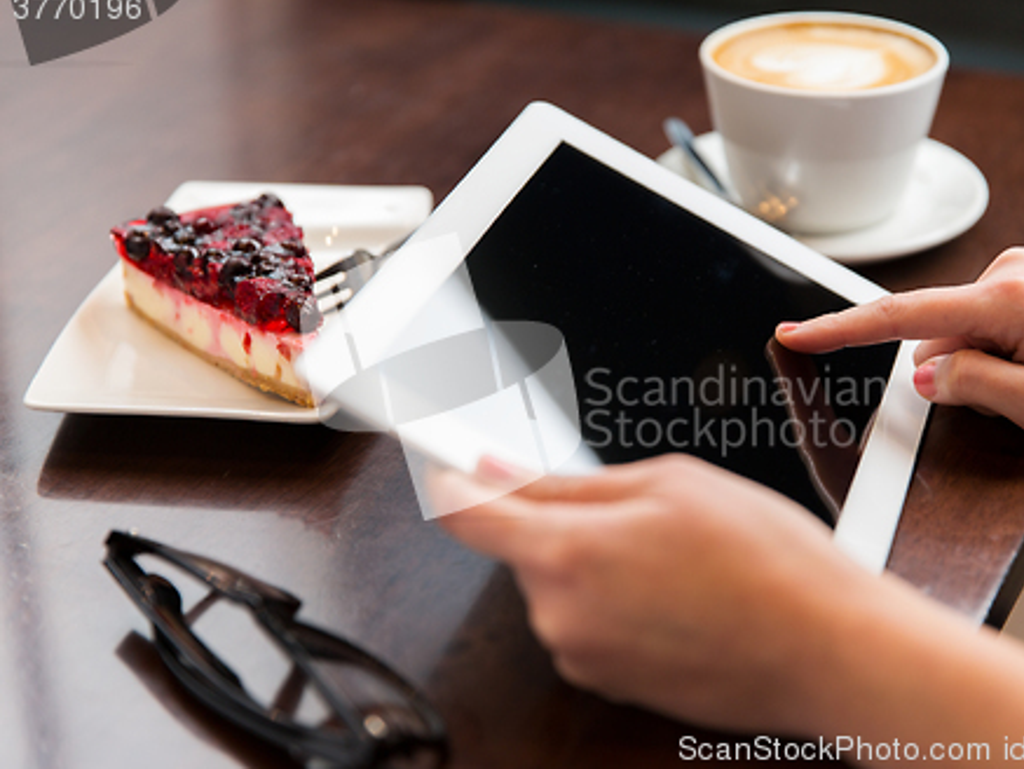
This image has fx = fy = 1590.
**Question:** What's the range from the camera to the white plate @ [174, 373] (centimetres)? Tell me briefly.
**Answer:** The z-distance from the camera to the white plate @ [174, 373] is 67.6 cm.

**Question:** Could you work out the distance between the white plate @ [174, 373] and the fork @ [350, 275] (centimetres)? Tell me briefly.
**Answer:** distance from the white plate @ [174, 373] to the fork @ [350, 275] is roughly 9.1 cm

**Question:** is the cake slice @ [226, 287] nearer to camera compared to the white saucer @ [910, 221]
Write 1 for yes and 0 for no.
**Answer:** 1

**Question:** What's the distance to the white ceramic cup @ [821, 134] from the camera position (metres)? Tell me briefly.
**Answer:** The white ceramic cup @ [821, 134] appears at a camera distance of 0.754 m.

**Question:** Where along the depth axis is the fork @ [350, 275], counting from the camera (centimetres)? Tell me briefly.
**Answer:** Looking through the camera, the fork @ [350, 275] is about 71.4 cm away.

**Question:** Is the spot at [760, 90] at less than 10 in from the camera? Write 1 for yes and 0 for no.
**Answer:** 0

